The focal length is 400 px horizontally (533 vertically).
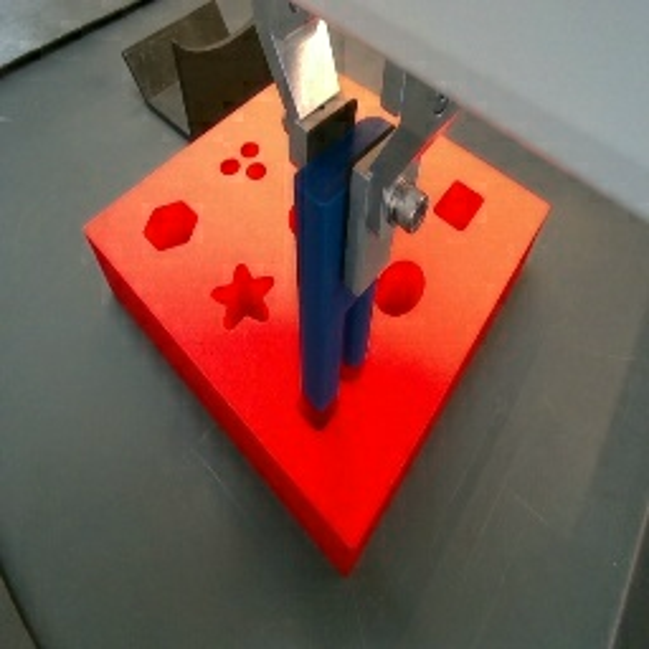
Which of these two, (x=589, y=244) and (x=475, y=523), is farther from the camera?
(x=589, y=244)

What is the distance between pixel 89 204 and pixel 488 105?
0.362 metres

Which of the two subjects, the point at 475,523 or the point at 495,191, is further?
the point at 495,191

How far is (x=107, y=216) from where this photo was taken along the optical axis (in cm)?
26.5

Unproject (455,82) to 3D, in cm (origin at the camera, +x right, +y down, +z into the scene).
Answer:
(2.4, -3.2, 6.9)

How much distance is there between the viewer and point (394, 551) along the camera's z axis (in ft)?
0.724

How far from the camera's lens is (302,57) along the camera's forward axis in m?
0.115

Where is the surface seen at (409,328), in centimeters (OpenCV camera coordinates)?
(5.3, 0.0, 22.8)

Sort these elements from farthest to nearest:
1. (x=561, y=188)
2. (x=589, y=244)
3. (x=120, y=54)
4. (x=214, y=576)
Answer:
(x=120, y=54) > (x=561, y=188) > (x=589, y=244) > (x=214, y=576)

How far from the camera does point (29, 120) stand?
398 millimetres

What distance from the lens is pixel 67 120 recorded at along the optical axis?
39.8 cm

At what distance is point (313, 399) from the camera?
0.573ft

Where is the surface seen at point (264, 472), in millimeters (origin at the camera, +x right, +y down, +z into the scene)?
(-30, 62, 226)

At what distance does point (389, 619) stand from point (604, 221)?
31.4 centimetres

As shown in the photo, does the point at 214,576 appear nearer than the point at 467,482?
Yes

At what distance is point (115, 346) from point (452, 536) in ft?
0.786

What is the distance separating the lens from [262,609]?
20.7 centimetres

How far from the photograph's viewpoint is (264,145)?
0.987ft

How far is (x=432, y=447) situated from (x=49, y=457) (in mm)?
237

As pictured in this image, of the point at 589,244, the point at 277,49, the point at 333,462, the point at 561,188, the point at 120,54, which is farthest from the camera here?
the point at 120,54

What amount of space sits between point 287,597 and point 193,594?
0.050m

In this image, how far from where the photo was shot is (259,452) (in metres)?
0.208

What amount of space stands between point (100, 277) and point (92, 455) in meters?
0.113
